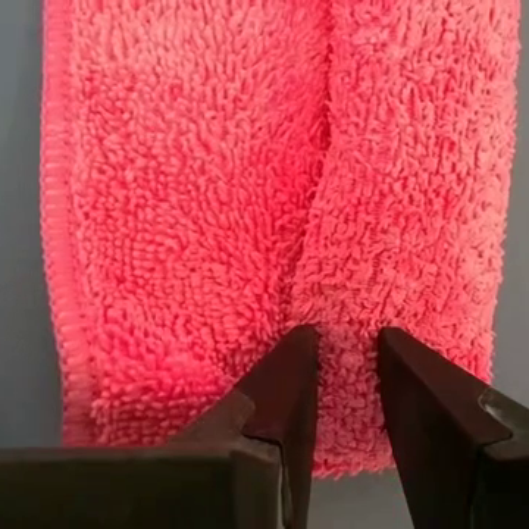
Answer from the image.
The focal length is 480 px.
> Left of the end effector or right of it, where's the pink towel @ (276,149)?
For the pink towel @ (276,149), it's left.
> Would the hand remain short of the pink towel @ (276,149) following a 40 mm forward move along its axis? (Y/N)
N
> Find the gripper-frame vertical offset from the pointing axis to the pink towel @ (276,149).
The gripper should go 43 mm up.
